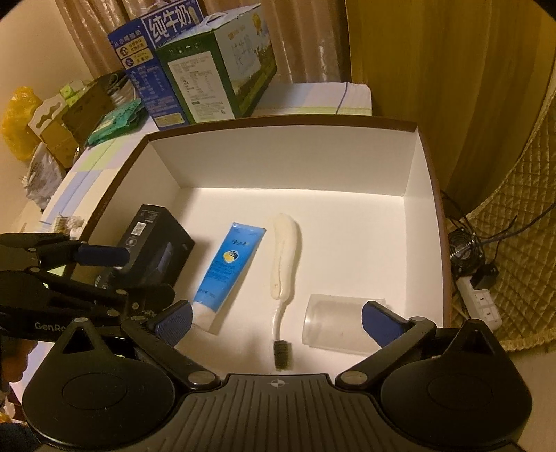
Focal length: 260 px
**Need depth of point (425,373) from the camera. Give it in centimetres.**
5.3 cm.

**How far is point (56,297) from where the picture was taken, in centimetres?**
9.8 cm.

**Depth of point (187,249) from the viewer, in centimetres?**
31.7 cm.

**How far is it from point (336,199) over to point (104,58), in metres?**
2.057 m.

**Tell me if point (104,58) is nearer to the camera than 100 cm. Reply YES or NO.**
NO.

